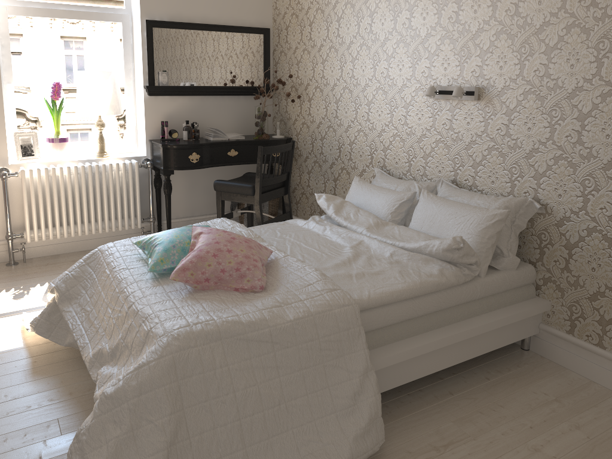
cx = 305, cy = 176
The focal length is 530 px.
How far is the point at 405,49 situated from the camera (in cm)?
317

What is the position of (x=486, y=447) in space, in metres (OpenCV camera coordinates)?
(0.64, 0.97, 1.88)

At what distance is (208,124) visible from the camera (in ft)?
14.4

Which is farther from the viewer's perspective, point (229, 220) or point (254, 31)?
point (254, 31)

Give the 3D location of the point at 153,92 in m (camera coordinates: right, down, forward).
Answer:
(-1.18, -0.65, 4.08)

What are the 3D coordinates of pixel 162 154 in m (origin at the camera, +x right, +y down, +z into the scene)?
(-1.05, -0.16, 3.88)

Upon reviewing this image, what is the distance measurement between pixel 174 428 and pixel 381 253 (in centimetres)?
125

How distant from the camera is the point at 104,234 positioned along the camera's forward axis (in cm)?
408

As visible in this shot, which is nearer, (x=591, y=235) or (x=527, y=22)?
(x=591, y=235)

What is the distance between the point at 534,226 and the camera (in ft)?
8.27

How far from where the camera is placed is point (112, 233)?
411cm

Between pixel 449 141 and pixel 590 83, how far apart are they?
831 mm

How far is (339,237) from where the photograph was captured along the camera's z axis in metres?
2.69

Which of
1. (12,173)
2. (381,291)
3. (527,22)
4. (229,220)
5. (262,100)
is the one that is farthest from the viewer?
(262,100)

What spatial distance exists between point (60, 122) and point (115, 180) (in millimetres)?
574

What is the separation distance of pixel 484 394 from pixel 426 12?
201cm

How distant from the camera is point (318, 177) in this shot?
4.13 metres

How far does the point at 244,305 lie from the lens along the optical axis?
72.6 inches

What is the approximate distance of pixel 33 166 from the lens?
3.76m

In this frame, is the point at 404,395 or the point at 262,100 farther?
the point at 262,100

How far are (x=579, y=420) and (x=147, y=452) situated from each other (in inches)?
63.8

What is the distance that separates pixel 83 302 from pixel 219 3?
109 inches

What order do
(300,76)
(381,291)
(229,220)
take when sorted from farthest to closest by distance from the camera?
(300,76)
(229,220)
(381,291)
